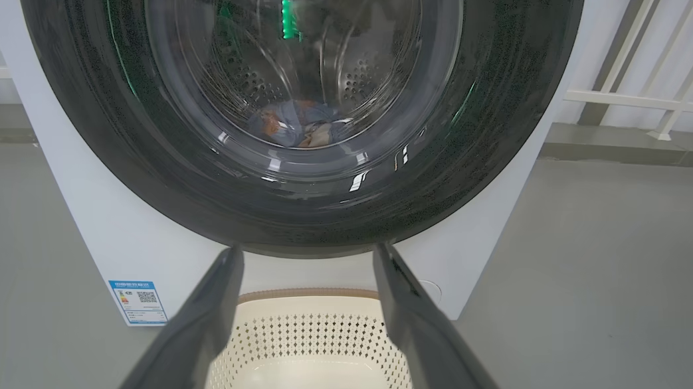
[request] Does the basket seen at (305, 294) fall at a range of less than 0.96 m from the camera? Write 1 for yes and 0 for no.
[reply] 1
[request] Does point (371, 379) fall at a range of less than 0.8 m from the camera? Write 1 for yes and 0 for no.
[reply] 1
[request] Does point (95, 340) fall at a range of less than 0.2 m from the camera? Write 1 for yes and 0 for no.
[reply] 0
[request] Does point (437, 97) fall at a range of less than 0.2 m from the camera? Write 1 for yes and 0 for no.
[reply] 0
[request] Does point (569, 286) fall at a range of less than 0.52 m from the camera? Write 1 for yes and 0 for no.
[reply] 0
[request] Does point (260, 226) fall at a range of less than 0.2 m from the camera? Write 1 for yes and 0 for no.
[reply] 0
